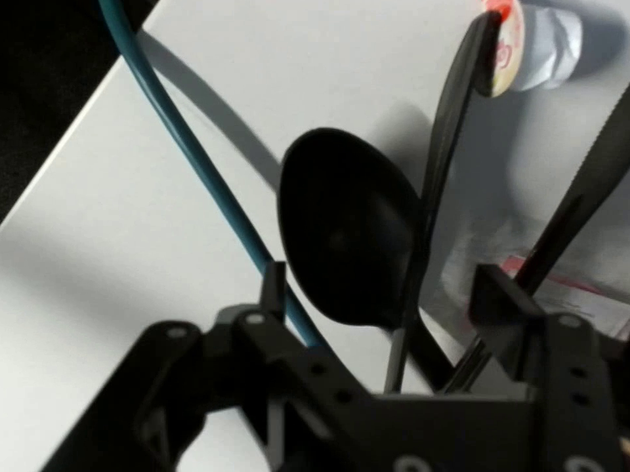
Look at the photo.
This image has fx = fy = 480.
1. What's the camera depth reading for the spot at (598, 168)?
20.2 centimetres.
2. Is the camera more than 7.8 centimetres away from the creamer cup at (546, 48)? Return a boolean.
True
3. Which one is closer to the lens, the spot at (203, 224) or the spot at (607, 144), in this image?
The spot at (607, 144).
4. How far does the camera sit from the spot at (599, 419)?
8.4 centimetres.
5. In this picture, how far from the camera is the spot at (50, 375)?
28.2 centimetres.
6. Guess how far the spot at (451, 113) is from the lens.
18.3 centimetres.
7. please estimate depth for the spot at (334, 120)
21.2 centimetres.
